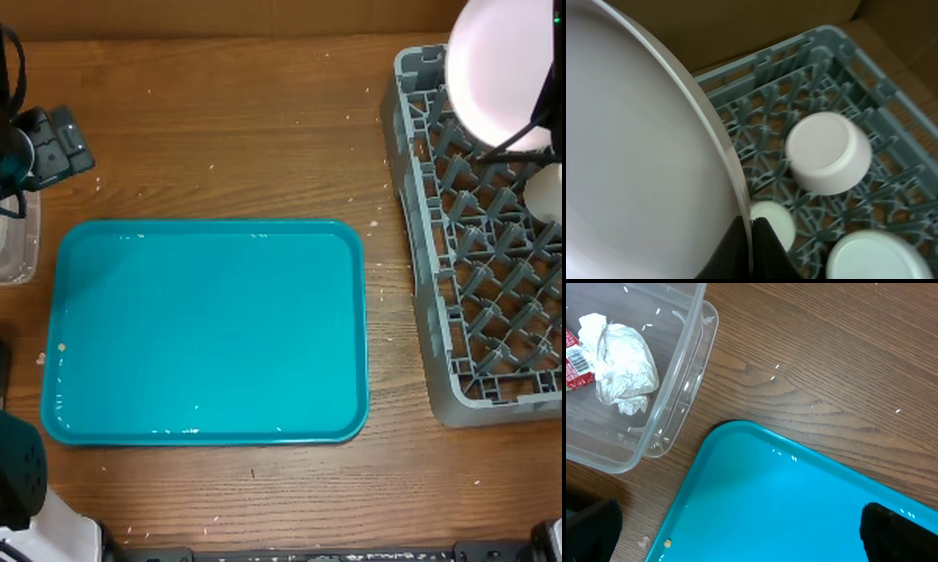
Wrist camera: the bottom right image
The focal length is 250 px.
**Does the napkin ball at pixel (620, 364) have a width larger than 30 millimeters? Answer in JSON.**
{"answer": true}

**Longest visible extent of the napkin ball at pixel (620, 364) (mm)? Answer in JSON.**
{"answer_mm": 103}

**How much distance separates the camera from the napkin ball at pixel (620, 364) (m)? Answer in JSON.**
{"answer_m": 0.252}

